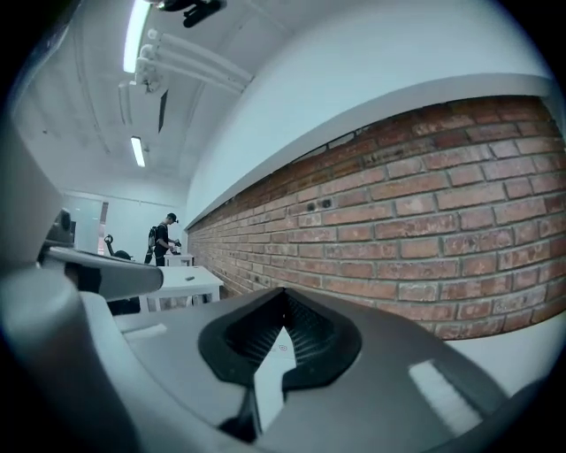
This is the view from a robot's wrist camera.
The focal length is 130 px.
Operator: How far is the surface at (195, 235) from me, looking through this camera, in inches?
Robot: Looking through the camera, the surface at (195, 235) is about 90.9 inches away.
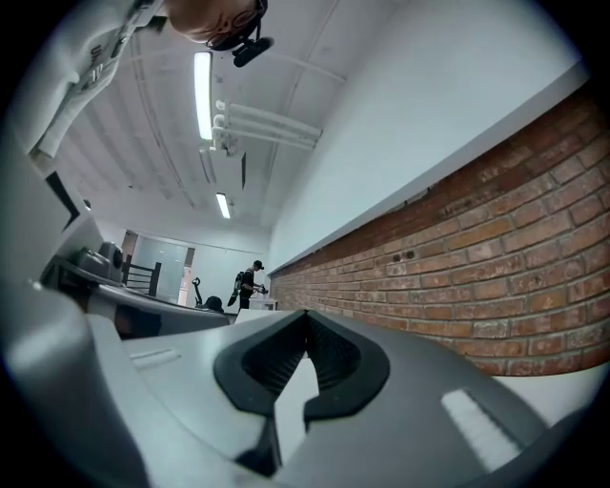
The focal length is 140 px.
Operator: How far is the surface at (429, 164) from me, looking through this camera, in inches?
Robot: Looking through the camera, the surface at (429, 164) is about 13.4 inches away.
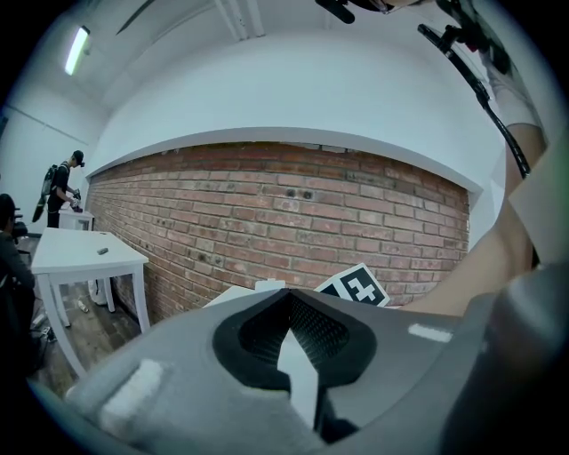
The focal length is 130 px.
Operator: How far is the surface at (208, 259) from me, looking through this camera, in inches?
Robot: Looking through the camera, the surface at (208, 259) is about 22.2 inches away.
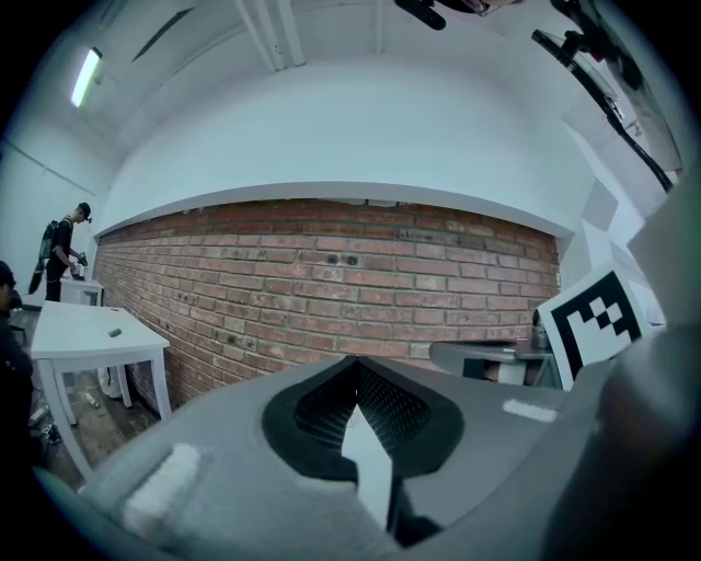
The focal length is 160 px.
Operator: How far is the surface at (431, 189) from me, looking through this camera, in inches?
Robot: Looking through the camera, the surface at (431, 189) is about 17.2 inches away.
